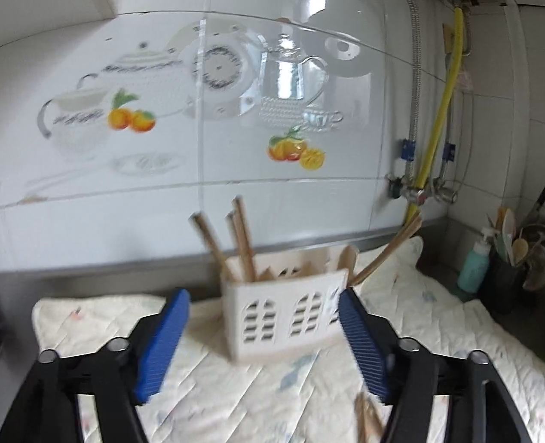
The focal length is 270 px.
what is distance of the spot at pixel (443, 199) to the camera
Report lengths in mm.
512 mm.
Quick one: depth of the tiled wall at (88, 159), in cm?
28.1 cm.
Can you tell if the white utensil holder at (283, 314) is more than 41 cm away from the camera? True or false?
False.
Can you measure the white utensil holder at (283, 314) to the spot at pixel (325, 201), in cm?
22.0 cm.
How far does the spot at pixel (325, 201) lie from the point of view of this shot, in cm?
45.2 cm.
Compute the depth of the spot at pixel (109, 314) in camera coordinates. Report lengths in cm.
32.3 cm.
